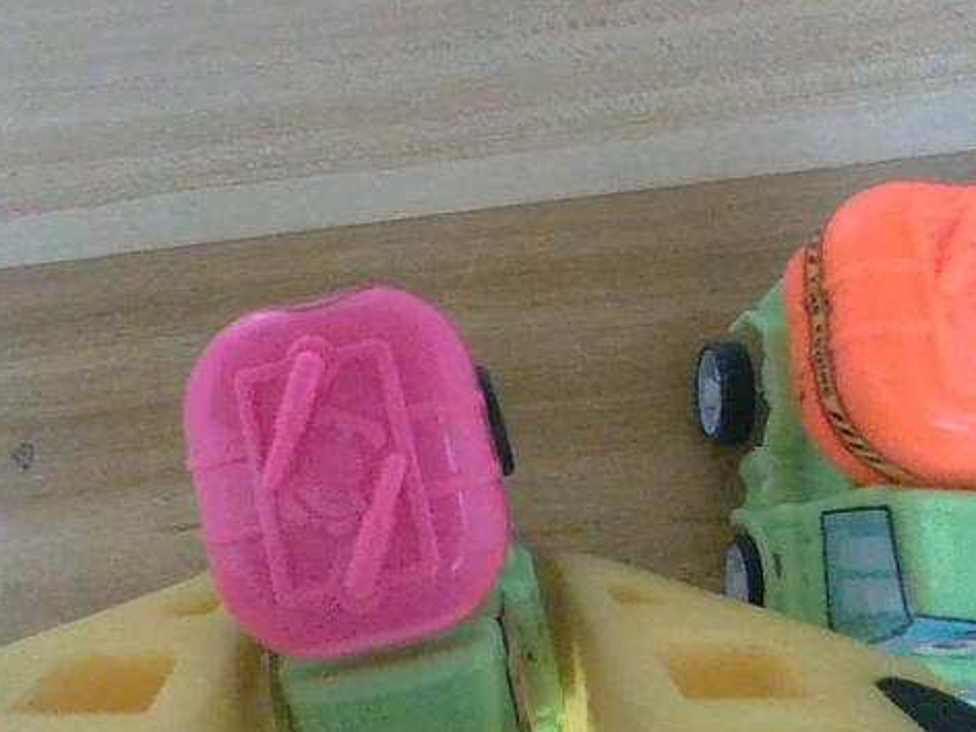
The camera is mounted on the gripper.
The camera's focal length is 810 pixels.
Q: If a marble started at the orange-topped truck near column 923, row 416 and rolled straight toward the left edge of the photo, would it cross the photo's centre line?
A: yes
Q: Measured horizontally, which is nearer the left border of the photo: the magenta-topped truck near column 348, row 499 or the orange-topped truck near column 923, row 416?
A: the magenta-topped truck
